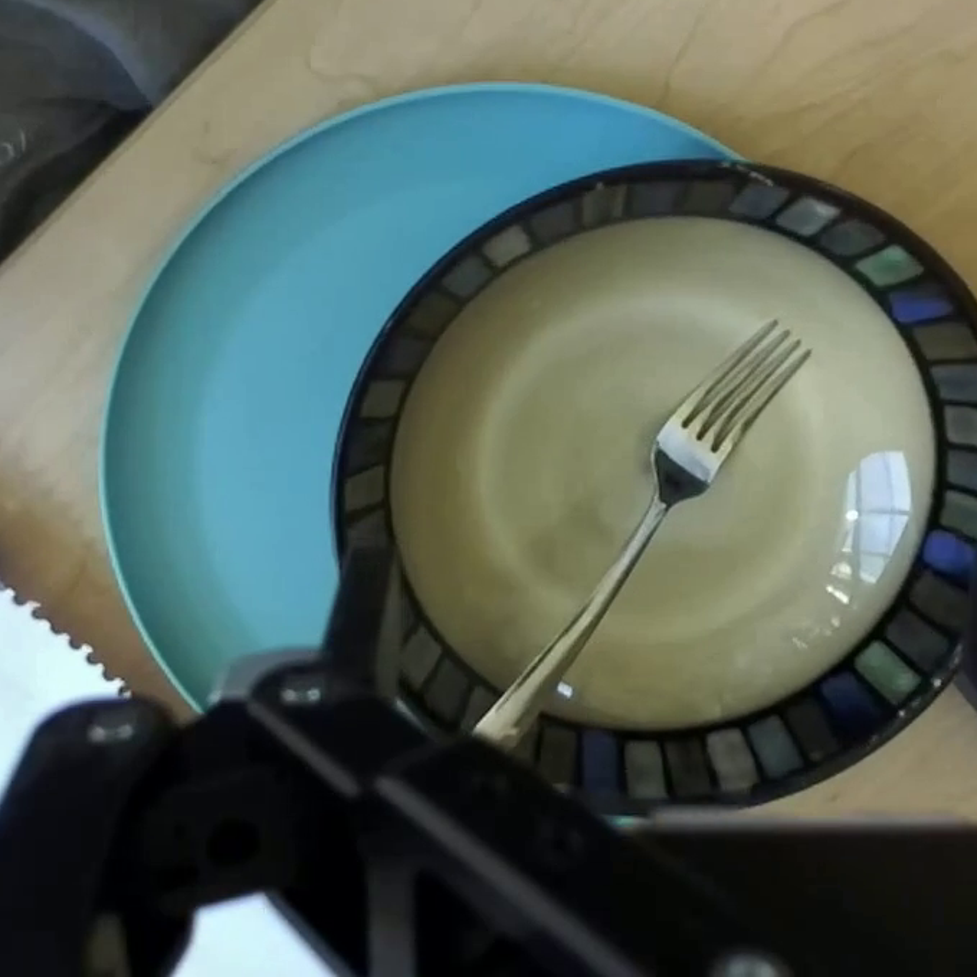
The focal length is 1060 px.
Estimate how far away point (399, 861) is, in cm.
9.3
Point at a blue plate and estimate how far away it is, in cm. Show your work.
Position in the image: (295, 262)
Endpoints: (121, 587), (547, 87)
Size in the image = sqrt((547 - 121)^2 + (587 - 87)^2) = 657 px
Actual size ≈ 21.2 cm
Depth = focal length * actual size / size in the image = 1060 * 21.2 / 657 = 34.2 cm
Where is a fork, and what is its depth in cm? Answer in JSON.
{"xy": [705, 428], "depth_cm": 34.5}
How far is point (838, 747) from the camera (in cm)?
32.8
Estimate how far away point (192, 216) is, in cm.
33.8
